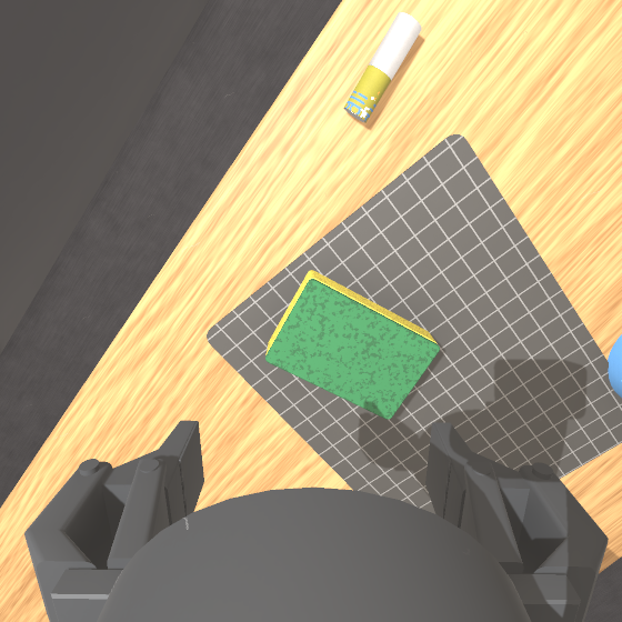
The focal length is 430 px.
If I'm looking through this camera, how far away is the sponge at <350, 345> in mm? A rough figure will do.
329 millimetres.
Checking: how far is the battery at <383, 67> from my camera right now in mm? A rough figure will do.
About 279 millimetres from the camera.
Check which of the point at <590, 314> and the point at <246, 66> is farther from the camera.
Farther: the point at <246, 66>
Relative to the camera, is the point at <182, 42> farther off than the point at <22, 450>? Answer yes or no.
no
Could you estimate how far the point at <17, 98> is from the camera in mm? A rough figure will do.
The point at <17, 98> sits about 659 millimetres away.
